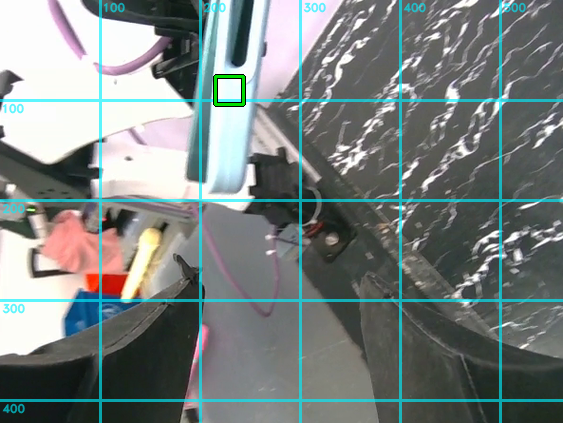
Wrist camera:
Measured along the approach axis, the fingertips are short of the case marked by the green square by 12 millimeters.
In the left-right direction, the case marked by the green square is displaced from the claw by 13 millimeters left.
